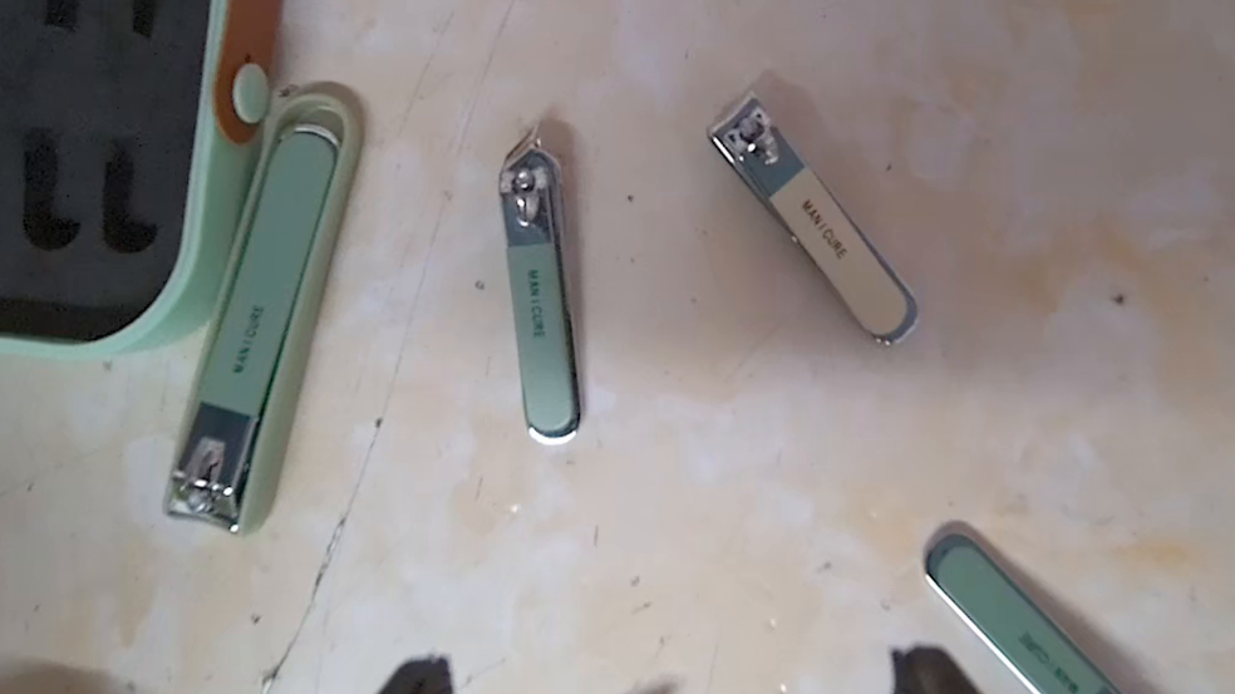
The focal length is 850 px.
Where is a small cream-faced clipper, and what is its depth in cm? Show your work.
Position in the image: (751, 144)
Endpoints: (728, 112), (905, 336)
Size in the image = sqrt((905 - 728)^2 + (336 - 112)^2) = 285 px
Physical size: about 5.9 cm
Depth = focal length * physical size / size in the image = 850 * 5.9 / 285 = 17.6 cm
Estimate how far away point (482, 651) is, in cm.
18.1
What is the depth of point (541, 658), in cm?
18.0
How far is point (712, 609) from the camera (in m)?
0.180
